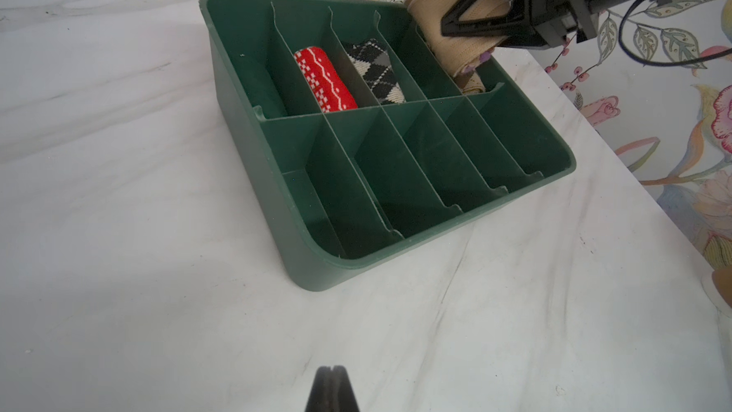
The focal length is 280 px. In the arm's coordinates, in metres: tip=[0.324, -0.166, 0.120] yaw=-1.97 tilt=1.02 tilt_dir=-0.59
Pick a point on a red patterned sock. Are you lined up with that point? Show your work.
Red patterned sock: at (326, 85)
Spot straight below the gripper: (280, 392)
Error right in the picture ~ 0.012 m
Error up in the picture ~ 0.226 m
Picture right, in the arm's axes = (cos(yaw), sin(yaw)) = (cos(-1.97), sin(-1.97)) = (-0.389, -0.921)
Picture up, in the arm's axes = (-sin(yaw), cos(yaw)) = (0.921, -0.389)
Move = error right * picture right + error up * picture up = 0.012 * (-0.389, -0.921) + 0.226 * (0.921, -0.389) = (0.203, -0.099) m
Target = tip + move = (0.324, -0.166) + (0.203, -0.099) = (0.527, -0.265) m
Length of the move = sqrt(0.203**2 + (-0.099)**2) = 0.226 m
Lined up (within 0.02 m)? 0.226 >= 0.02, so no
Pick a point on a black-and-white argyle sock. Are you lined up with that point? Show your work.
Black-and-white argyle sock: at (375, 71)
Spot straight below the gripper: (280, 392)
Error right in the picture ~ 0.061 m
Error up in the picture ~ 0.258 m
Picture right, in the arm's axes = (cos(yaw), sin(yaw)) = (cos(-1.97), sin(-1.97)) = (-0.389, -0.921)
Picture up, in the arm's axes = (-sin(yaw), cos(yaw)) = (0.921, -0.389)
Move = error right * picture right + error up * picture up = 0.061 * (-0.389, -0.921) + 0.258 * (0.921, -0.389) = (0.214, -0.157) m
Target = tip + move = (0.324, -0.166) + (0.214, -0.157) = (0.538, -0.323) m
Length of the move = sqrt(0.214**2 + (-0.157)**2) = 0.265 m
Lined up (within 0.02 m)? 0.265 >= 0.02, so no
